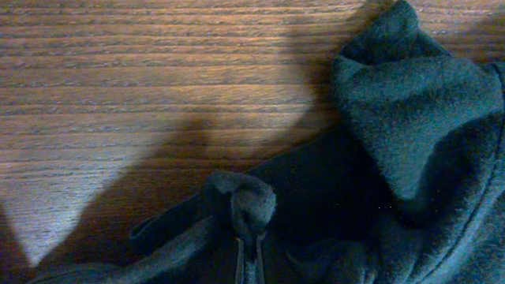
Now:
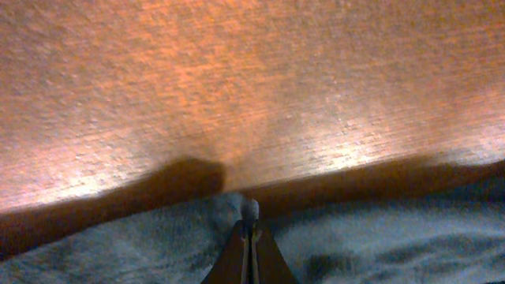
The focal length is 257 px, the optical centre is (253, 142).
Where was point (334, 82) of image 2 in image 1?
out of view
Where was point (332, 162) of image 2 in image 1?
out of view
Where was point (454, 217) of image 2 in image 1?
out of view
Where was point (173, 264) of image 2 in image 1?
out of view
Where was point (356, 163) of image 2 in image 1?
out of view
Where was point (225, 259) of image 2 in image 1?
on the gripper
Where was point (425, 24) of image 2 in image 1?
out of view
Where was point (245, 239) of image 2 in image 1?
on the gripper
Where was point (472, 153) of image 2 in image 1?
out of view
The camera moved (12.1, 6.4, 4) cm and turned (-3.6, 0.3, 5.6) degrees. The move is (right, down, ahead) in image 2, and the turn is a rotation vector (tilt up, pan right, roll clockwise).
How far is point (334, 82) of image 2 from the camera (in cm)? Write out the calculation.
In image 1: out of view, so can't triangulate
Depth by eye ~ 10.6 cm
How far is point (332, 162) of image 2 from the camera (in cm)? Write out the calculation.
In image 1: out of view, so can't triangulate
Depth by eye ~ 12.0 cm
